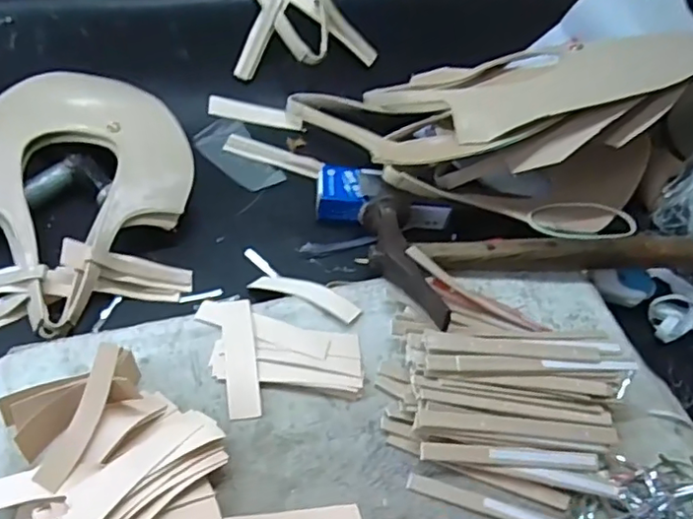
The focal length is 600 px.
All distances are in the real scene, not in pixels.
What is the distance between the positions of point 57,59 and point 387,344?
1.210 ft

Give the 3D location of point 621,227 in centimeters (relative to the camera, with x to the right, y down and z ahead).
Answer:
(20.7, -2.1, 50.0)

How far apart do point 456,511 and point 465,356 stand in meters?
0.087

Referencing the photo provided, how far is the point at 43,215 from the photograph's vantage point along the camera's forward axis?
44.8cm

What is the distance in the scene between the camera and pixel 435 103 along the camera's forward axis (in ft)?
1.759

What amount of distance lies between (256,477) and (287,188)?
0.855ft

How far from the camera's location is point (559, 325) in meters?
0.427

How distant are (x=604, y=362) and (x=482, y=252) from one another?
0.110 metres

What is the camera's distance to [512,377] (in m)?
0.360

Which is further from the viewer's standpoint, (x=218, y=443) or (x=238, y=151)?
(x=238, y=151)

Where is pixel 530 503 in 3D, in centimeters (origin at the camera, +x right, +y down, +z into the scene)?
(10.2, 13.8, 33.7)

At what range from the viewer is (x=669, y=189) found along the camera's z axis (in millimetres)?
511

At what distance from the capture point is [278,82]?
0.572 metres

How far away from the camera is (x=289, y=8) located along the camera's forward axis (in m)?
0.561

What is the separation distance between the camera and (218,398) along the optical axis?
1.130 ft

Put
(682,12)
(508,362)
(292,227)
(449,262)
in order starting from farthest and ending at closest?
(682,12)
(292,227)
(449,262)
(508,362)

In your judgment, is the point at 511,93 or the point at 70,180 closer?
the point at 70,180

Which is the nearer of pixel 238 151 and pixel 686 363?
pixel 686 363

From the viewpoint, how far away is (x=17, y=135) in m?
0.430

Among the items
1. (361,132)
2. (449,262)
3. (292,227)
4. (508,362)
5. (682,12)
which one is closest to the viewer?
(508,362)

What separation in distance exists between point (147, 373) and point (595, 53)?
427 millimetres

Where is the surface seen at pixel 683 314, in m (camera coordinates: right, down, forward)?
(0.242, 0.044, 0.472)

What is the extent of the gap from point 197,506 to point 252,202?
26.6 cm
